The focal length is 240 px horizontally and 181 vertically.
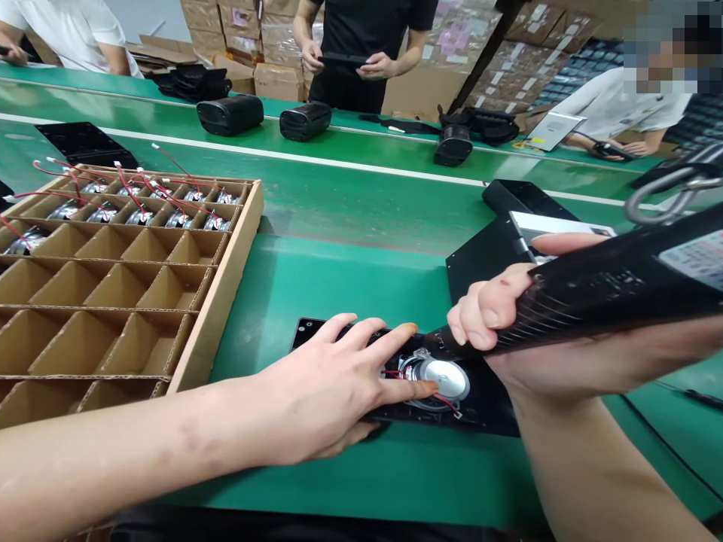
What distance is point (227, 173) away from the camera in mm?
517

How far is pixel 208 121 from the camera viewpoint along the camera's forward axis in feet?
2.008

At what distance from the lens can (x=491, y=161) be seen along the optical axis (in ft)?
3.567

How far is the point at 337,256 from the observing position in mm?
386

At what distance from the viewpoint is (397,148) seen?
2.821ft

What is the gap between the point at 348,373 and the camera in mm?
171

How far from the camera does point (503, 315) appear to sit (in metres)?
0.136

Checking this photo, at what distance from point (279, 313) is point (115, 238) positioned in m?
0.245

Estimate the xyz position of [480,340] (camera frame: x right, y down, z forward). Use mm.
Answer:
(68, 54, 148)

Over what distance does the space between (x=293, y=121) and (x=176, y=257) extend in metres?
0.695

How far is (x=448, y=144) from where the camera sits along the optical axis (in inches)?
29.86

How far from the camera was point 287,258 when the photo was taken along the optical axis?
1.181 feet

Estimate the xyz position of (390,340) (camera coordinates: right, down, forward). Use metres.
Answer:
(0.024, 0.080, 0.209)

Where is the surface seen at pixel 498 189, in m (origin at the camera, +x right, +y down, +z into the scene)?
(0.315, -0.254, 0.603)

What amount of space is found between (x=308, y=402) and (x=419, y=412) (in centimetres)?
14.5
